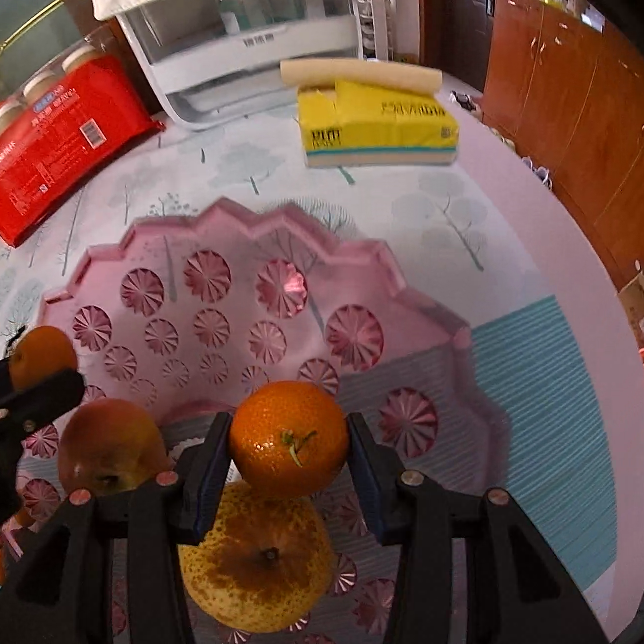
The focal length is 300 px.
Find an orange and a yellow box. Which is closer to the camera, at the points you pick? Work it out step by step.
Orange: at (288, 432), depth ≈ 9.2 cm
Yellow box: at (351, 124), depth ≈ 18.6 cm
Compare the depths: 9.2 < 18.6
Closer: orange
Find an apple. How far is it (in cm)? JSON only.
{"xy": [263, 562], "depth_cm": 8.6}
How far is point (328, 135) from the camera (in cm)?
19.8
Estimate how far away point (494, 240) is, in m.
0.180
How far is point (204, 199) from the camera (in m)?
0.243
